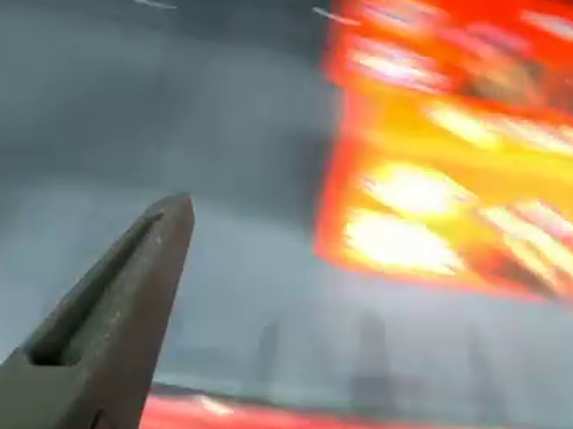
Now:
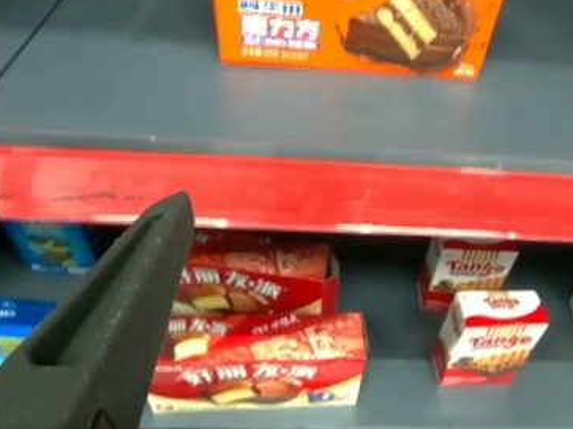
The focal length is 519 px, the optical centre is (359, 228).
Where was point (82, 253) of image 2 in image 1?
hidden
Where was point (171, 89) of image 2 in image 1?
[277, 303]
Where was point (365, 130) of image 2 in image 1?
[487, 384]
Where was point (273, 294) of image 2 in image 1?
hidden
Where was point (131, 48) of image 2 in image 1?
[230, 229]
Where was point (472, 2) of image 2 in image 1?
out of view
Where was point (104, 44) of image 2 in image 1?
[201, 222]
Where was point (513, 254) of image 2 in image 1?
hidden
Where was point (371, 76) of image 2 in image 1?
[485, 290]
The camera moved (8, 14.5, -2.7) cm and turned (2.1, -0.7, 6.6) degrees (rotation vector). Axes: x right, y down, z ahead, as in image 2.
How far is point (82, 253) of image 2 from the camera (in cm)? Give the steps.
Same point in image 1: hidden, so can't triangulate
Depth ≈ 67.1 cm
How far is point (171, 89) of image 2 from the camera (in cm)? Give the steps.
Same point in image 1: (277, 303)
Lens distortion: small
Without the rotation = (277, 303) rotated by (-2.1, 0.7, -6.6) degrees = (293, 331)
Disparity in y = 331 − 89 = 242 px
Pixels from centre = 331 − 228 = 103 px
Depth = (focal length × move down − pixels from centre × move ahead) ÷ disparity = (519 × 14.5 − 103 × (-2.7)) ÷ 242 = (7525.5 − (-278.1)) ÷ 242 = 7803.6 ÷ 242 = 32.2 cm
